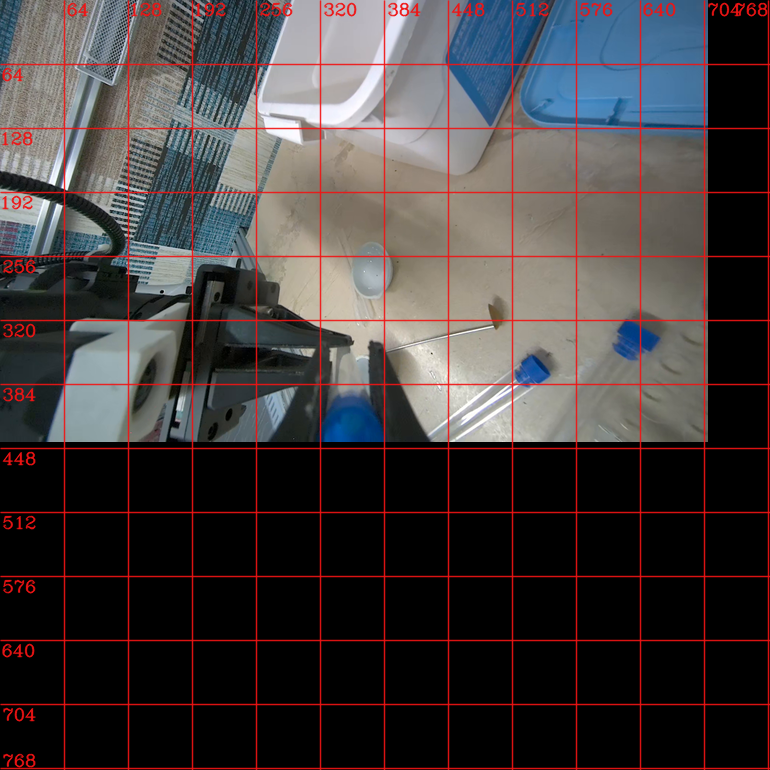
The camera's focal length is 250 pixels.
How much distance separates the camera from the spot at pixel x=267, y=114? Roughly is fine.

About 26cm.

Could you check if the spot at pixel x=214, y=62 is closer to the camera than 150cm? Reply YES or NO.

YES.

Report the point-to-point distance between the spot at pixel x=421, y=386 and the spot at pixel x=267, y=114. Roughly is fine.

About 30cm.

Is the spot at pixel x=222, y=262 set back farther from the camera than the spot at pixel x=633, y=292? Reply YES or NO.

YES.

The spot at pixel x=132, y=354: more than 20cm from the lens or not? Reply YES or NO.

NO.

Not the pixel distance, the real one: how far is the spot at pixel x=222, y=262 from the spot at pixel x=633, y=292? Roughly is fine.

Approximately 89cm.

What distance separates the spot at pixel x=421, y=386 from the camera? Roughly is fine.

I'd estimate 25cm.

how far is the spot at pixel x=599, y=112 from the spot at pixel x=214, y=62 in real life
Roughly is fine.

Looks like 74cm.

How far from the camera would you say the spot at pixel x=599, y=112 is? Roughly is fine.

I'd estimate 19cm.

